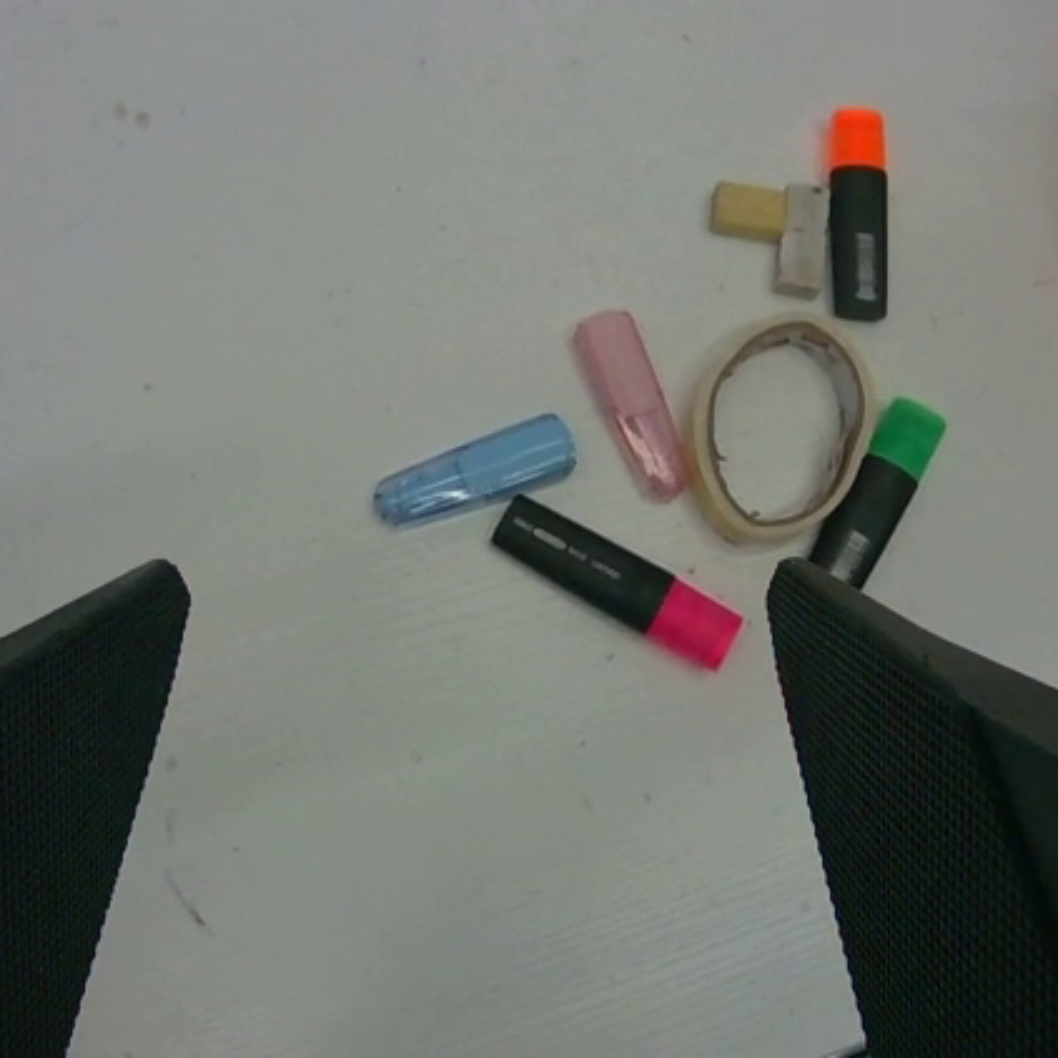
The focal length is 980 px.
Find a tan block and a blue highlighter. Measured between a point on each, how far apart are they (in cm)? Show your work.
Tan block: pixel (748, 209), depth ≈ 44.9 cm
Blue highlighter: pixel (475, 470), depth ≈ 40.0 cm
Difference across the image ≈ 17.2 cm
Depth difference = 44.9 − 40.0 = 4.9 cm
Total distance = √(difference across the image² + depth difference²) = √(17.2² + 4.9²) = 17.9 cm
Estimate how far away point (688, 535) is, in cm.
41.3
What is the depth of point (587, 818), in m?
0.38
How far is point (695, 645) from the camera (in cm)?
38.7
